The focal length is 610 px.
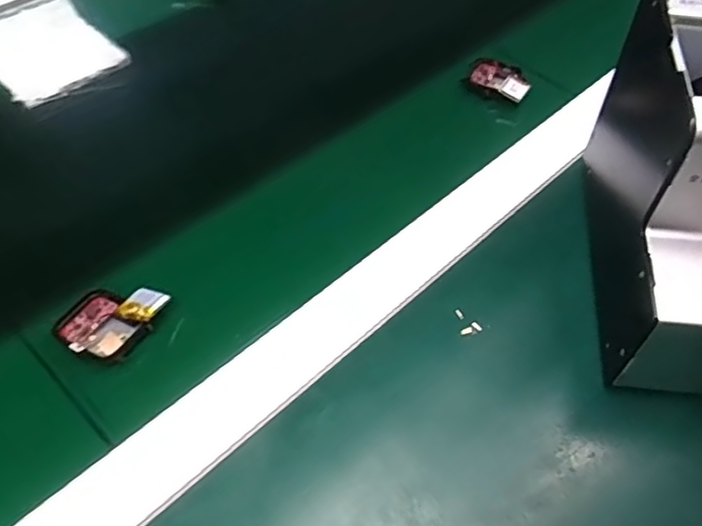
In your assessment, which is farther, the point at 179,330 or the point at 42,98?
the point at 42,98

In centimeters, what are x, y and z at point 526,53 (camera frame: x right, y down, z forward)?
(25.3, -30.1, 85.3)

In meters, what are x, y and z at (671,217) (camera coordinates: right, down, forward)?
(0.171, -0.025, 0.302)

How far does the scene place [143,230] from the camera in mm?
852

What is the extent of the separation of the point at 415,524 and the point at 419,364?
8.8 cm

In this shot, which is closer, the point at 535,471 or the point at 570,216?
the point at 535,471

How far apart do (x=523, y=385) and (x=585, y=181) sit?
167 mm

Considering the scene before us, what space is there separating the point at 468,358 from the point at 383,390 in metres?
0.053

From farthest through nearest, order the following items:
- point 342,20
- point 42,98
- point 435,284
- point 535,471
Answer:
point 42,98, point 342,20, point 435,284, point 535,471

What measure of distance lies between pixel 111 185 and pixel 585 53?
0.636 m

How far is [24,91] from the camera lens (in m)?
0.771

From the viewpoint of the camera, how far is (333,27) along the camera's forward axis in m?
0.712

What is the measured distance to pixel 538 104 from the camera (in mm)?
485

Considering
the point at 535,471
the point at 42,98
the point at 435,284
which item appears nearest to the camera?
the point at 535,471

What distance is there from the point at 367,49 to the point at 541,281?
43.4 cm

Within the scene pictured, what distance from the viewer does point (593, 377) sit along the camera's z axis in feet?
1.082

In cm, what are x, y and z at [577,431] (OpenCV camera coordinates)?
(12.3, 9.2, 31.3)

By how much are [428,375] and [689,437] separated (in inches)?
5.89

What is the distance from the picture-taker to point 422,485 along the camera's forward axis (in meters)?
0.303

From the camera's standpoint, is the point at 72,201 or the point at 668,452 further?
the point at 72,201

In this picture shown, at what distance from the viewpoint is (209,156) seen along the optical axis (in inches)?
32.20

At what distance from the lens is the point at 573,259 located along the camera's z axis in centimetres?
38.1

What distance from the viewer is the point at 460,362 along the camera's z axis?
344 millimetres
